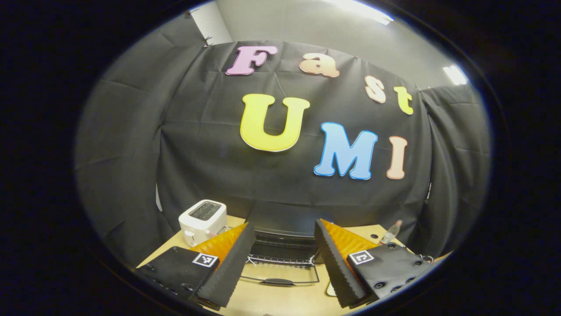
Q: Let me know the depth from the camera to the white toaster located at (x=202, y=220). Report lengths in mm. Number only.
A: 393
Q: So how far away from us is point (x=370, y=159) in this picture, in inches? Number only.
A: 27.7
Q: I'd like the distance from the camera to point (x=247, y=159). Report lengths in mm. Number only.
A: 709
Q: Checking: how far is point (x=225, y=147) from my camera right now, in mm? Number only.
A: 696
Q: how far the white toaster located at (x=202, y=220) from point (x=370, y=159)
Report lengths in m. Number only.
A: 0.893
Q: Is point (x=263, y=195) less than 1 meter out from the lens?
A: yep
